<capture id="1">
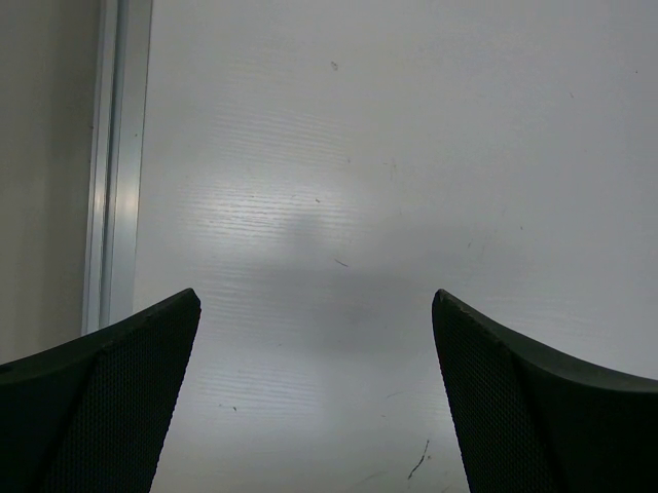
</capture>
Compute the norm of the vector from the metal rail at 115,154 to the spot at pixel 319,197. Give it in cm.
approximately 17.6 cm

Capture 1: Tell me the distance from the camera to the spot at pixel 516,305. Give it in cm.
approximately 36.4 cm

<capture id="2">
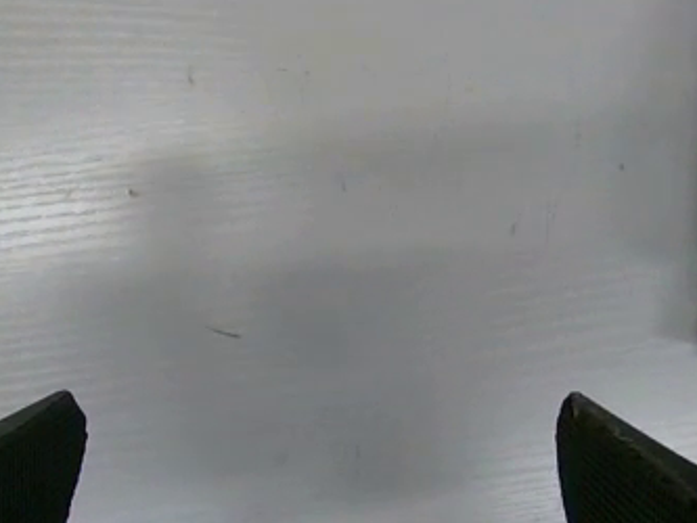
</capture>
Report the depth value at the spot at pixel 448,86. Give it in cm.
approximately 30.5 cm

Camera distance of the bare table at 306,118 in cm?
approximately 29.4 cm

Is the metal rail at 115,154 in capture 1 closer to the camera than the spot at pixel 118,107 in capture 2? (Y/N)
N

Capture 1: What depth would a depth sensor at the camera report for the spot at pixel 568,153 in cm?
approximately 36.1 cm

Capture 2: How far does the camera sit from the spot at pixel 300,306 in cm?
approximately 29.7 cm

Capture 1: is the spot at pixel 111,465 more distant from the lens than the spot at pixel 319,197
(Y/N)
N

